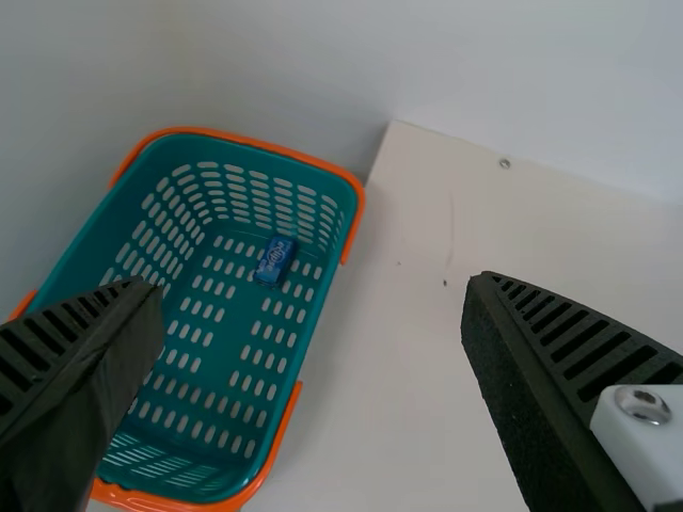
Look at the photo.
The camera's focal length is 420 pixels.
Which object, the spot at (x=637, y=300) or the blue box at pixel (x=276, y=260), has more distance to the camera?
The blue box at pixel (x=276, y=260)
Tell me the distance from the camera to the spot at (x=25, y=289). Report lengths in cm. A rough figure will do.
53 cm
What is the depth value of the spot at (x=311, y=17) in cm? A rough figure will do.
51 cm
At what distance from the camera does the spot at (x=181, y=129) appear in cm? A rough figure will do.
50 cm
Who is nearer to the camera, the spot at (x=98, y=144) or the spot at (x=173, y=494)?
The spot at (x=173, y=494)
What's the distance to the spot at (x=139, y=95) from the camera position in cm? A rough figure will do.
58 cm
Taking depth into account, what's the distance between the spot at (x=311, y=17) and the spot at (x=181, y=129) in cm? A rough figure will do.
21 cm
What is the true 3D distance from the spot at (x=98, y=144) to the blue box at pixel (x=276, y=260) in cm? A rough figure will do.
28 cm
